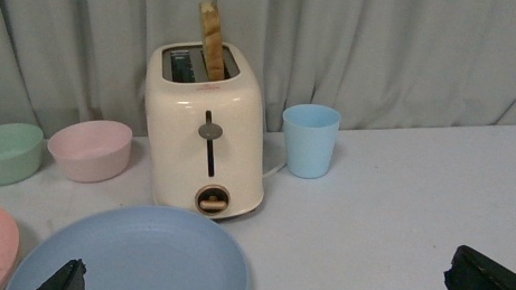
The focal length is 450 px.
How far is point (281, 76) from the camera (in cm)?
67.0
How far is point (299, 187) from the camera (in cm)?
60.0
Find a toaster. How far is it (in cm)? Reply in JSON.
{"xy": [205, 123], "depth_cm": 46.4}
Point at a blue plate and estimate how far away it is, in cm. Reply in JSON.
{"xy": [168, 284], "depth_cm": 44.5}
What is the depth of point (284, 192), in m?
0.593
